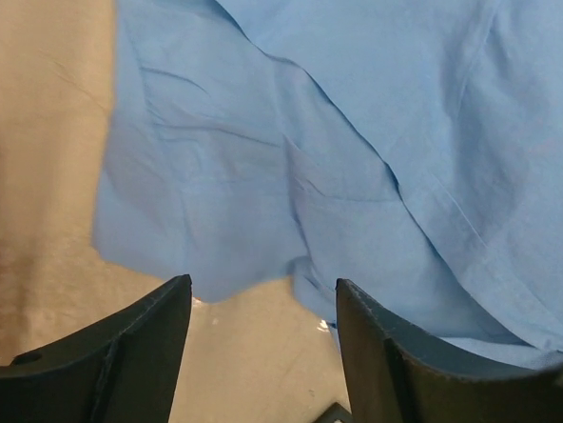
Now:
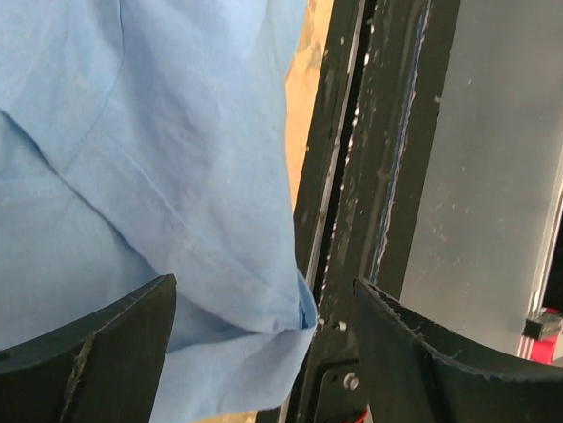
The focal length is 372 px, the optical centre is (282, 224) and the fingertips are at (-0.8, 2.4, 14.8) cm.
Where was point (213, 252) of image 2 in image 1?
[504, 271]
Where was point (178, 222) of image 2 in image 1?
[479, 243]
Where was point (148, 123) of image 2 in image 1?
[468, 171]
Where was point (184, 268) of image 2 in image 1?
[478, 277]
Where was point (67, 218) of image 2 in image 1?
[400, 228]
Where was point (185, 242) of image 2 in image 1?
[483, 259]
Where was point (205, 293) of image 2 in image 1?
[490, 300]
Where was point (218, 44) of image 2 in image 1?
[538, 118]
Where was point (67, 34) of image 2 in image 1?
[424, 110]
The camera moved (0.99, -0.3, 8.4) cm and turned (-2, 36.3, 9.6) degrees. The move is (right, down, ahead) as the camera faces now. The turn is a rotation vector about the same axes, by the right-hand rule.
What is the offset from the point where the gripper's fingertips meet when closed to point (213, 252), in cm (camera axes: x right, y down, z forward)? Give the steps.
Match in image 1: (504, 271)
Lens distortion: small, but there's too little parallax to triangulate reliably
Estimated depth ≈ 16.5 cm
Right of the camera = (x − centre x) × depth ÷ focal length = (213 − 282) × 16.5 ÷ 372 = -3.1 cm
Down from the camera = (y − centre y) × depth ÷ focal length = (252 − 224) × 16.5 ÷ 372 = 1.2 cm
From the fingertips = (right, down, depth) − fingertips = (-3.1, 1.2, 16.5) − (-0.8, 2.4, 14.8) = (-2.3, -1.2, 1.7) cm
Is that point where the fingertips would close? no
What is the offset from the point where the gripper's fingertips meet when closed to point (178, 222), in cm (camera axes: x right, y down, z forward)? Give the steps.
Match in image 1: (479, 243)
Lens distortion: small
Corrected for the turn = (479, 243) rotated by (2, -36.3, -9.6) degrees = (227, 218)
Parallax in x = 227 − 178 = 49 px
Pixels from centre = 227 − 282 = -55 px
Depth = (focal length × move right − pixels from centre × move ahead) ÷ parallax = (372 × 0.99 − (-55) × 8.4) ÷ 49 = (368.28 − (-462)) ÷ 49 = 830.28 ÷ 49 = 16.9 cm
Right of the camera = (x − centre x) × depth ÷ focal length = (178 − 282) × 16.9 ÷ 372 = -4.7 cm
Down from the camera = (y − centre y) × depth ÷ focal length = (222 − 224) × 16.9 ÷ 372 = -0.1 cm
From the fingertips = (right, down, depth) − fingertips = (-4.7, -0.1, 16.9) − (-0.8, 2.4, 14.8) = (-3.9, -2.5, 2.1) cm
Is that point where the fingertips would close? no
